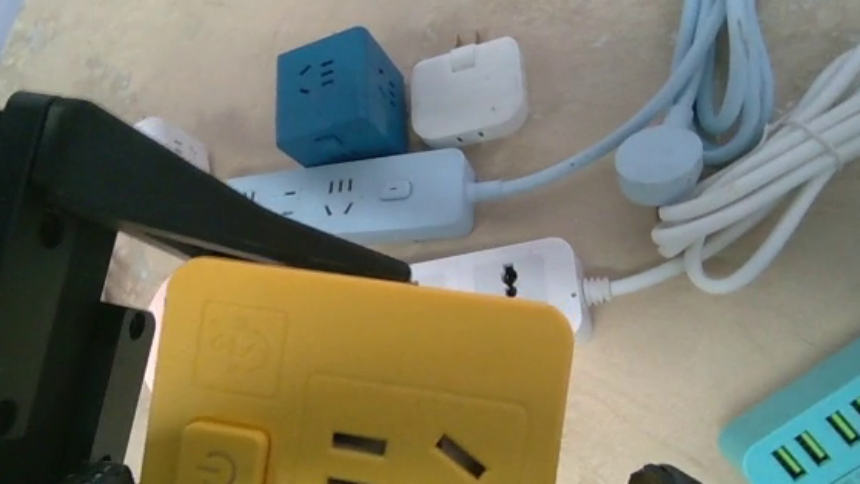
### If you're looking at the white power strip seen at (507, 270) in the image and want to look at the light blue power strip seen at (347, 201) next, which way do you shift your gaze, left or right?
left

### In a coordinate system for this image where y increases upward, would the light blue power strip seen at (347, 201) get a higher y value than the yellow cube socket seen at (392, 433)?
yes

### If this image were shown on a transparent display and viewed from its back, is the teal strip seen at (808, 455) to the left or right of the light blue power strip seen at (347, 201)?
left

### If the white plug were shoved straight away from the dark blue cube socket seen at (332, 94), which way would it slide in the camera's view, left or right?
right

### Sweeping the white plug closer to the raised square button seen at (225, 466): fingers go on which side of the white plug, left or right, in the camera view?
right

